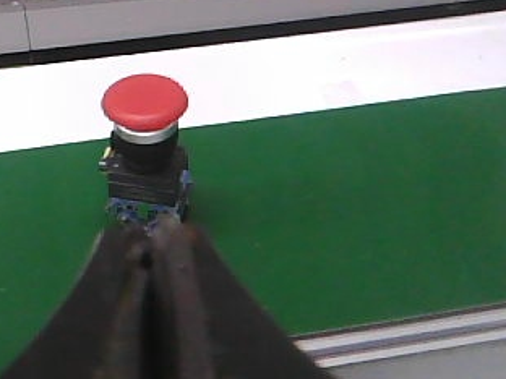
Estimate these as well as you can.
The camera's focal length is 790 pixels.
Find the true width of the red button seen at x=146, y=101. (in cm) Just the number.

3.8

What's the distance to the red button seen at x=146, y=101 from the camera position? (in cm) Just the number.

35.5

